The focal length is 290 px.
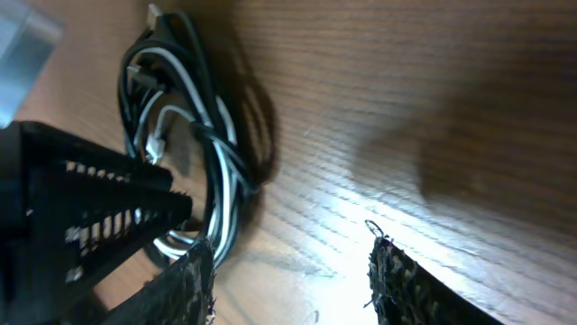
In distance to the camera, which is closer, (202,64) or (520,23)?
(520,23)

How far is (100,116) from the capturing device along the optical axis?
26.3 centimetres

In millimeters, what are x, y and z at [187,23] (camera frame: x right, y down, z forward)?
(-52, -73, 155)

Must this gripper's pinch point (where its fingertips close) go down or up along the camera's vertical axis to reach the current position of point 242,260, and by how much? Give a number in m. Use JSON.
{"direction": "down", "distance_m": 0.027}

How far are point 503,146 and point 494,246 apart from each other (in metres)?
0.036

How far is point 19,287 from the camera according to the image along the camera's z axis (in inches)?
4.31

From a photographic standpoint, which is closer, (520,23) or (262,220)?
(520,23)

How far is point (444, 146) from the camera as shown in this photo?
10.9 centimetres

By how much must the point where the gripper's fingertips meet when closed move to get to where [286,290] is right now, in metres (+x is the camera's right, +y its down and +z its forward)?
(0.000, 0.038, 0.070)

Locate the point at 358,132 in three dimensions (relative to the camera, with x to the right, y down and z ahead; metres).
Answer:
(0.031, -0.013, 0.127)

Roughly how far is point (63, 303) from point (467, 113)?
0.573 feet

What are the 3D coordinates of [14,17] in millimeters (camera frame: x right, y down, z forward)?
(-89, -47, 96)

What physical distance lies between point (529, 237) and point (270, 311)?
0.135 m

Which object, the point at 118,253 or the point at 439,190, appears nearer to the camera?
the point at 439,190

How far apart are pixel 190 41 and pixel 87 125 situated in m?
0.182

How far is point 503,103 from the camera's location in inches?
3.79

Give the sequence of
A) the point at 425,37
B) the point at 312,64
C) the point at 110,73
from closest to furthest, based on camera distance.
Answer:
the point at 425,37, the point at 312,64, the point at 110,73

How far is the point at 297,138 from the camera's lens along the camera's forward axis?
5.71 inches

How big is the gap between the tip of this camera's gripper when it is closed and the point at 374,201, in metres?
0.053

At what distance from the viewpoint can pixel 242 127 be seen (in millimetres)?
165

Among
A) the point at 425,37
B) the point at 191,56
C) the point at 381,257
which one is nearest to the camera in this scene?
the point at 381,257

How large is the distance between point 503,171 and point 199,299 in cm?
10.7

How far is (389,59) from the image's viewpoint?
0.115 metres

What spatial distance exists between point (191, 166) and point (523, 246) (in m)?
0.177

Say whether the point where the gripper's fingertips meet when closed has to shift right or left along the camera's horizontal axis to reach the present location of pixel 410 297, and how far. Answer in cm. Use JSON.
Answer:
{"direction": "right", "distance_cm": 2.9}

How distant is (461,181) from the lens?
107 millimetres

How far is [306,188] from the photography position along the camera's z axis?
0.146 m
